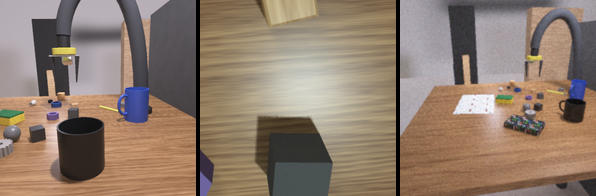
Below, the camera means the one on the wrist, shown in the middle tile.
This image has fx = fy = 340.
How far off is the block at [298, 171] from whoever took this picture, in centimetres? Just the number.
20.0
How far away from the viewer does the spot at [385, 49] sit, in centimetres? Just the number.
21.5
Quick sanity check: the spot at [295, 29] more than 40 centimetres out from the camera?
no
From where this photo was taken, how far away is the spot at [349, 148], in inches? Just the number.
9.5
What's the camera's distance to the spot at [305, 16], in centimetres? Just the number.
17.1
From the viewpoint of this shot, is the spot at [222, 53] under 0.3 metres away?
yes
